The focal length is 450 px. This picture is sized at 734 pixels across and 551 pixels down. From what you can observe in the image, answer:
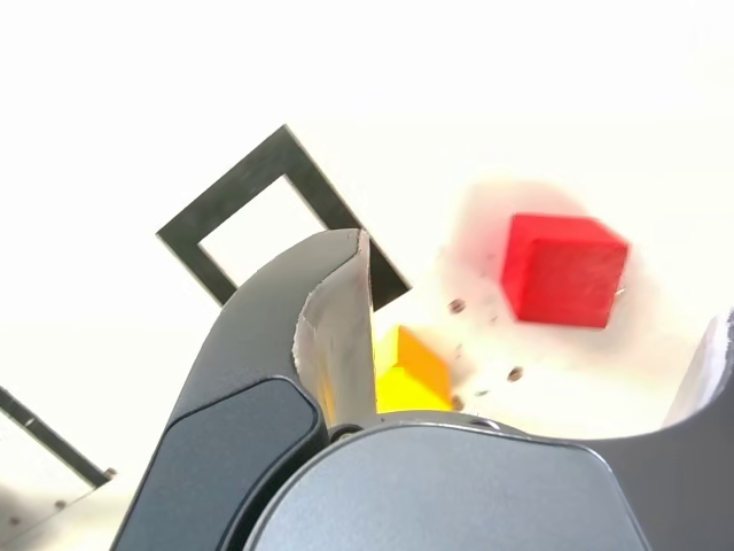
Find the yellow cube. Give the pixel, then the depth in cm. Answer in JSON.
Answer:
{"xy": [407, 370], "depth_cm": 22.0}

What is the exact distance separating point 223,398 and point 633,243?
0.219 m

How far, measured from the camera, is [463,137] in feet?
0.686

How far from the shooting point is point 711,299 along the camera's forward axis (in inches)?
8.95

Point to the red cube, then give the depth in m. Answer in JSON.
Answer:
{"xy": [562, 270], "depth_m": 0.186}

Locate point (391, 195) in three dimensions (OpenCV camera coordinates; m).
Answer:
(0.014, -0.040, 0.223)

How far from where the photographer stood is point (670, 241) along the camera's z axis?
8.59 inches

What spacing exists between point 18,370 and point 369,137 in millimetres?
276

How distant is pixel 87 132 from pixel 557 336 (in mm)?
269

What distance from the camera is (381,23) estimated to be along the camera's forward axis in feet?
0.637

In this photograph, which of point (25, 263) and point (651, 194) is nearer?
point (651, 194)

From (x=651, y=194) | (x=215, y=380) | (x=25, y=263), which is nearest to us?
(x=215, y=380)

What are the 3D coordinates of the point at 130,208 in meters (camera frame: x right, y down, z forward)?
(-0.126, -0.036, 0.240)

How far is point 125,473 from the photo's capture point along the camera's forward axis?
1.053 feet

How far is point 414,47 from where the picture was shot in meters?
0.196

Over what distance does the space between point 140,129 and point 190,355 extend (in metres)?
0.132

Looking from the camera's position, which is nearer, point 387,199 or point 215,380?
point 215,380

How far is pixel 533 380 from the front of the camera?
0.842 ft

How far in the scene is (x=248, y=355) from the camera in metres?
0.078
